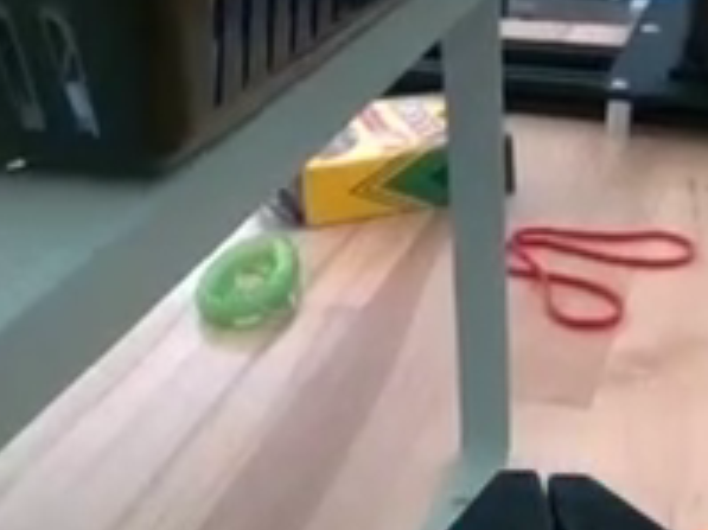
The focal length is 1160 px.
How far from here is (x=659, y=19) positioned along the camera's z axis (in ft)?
2.157

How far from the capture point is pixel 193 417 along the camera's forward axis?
0.371 m

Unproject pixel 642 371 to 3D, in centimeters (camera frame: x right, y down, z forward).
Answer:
(9.7, 3.6, 37.9)

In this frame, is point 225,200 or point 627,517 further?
point 225,200

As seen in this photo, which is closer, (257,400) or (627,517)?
(627,517)

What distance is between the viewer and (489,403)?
33.1 cm

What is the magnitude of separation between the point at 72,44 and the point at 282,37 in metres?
0.038

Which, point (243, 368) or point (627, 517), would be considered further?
point (243, 368)

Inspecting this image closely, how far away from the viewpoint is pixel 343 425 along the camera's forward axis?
0.363 meters

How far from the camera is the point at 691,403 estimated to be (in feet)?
1.178

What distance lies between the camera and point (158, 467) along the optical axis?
0.348 meters

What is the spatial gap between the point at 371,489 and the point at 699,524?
0.305ft

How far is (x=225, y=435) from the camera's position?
362 mm

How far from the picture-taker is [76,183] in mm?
140

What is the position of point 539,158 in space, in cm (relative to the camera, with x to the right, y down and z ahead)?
(9.0, -5.1, 55.3)

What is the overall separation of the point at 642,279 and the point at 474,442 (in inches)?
5.28

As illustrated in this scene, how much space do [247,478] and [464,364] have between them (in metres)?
0.073

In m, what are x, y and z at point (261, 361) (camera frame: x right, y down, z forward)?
(-0.031, 0.034, 0.401)

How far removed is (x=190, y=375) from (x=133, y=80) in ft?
0.913

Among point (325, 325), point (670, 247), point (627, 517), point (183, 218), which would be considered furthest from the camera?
point (670, 247)

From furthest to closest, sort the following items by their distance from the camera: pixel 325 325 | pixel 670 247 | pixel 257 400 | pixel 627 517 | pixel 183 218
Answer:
pixel 670 247 > pixel 325 325 > pixel 257 400 > pixel 183 218 > pixel 627 517

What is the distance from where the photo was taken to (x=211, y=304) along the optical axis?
431 millimetres

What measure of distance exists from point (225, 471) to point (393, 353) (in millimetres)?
81
